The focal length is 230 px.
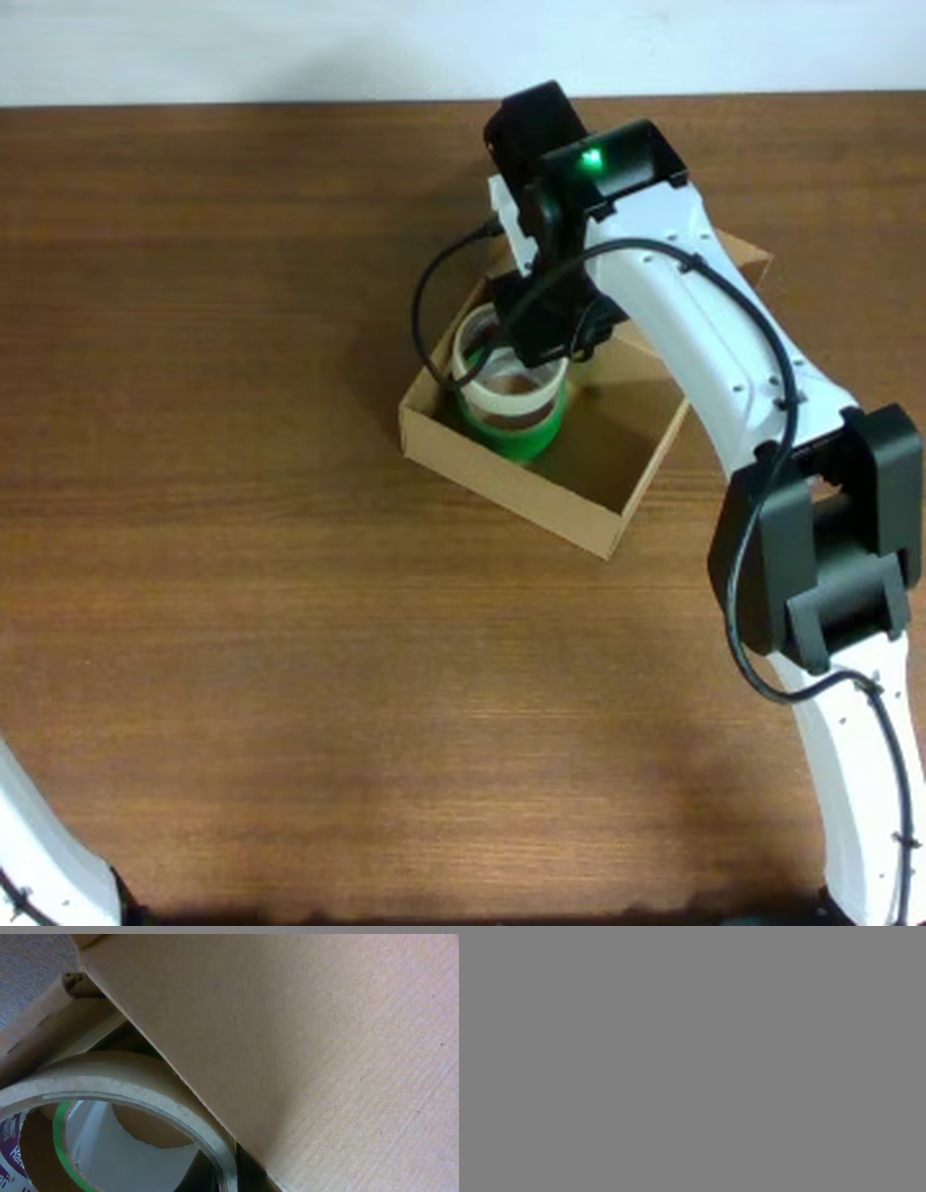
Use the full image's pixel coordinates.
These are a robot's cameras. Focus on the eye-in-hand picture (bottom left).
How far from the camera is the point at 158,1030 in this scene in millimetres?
65

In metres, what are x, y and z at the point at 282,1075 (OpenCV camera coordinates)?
(0.017, 0.004, 0.072)

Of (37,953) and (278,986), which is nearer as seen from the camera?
(278,986)

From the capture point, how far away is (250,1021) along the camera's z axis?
7.0 centimetres

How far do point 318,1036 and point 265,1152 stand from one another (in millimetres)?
41

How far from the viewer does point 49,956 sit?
14.1 cm

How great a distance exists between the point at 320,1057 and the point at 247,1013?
0.028 meters

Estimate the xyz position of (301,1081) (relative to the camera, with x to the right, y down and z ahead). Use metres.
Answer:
(0.023, 0.006, 0.074)

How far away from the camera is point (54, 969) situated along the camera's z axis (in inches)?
5.65

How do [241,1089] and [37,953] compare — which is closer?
[241,1089]

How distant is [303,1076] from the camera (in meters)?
0.074

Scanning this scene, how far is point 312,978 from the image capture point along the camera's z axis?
0.238ft

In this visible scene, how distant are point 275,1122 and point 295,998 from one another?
1.54 inches

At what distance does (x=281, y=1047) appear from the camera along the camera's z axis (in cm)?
7.2

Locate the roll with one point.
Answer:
[101,1076]

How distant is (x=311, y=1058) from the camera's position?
7.4 centimetres

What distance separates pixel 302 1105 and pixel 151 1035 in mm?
51
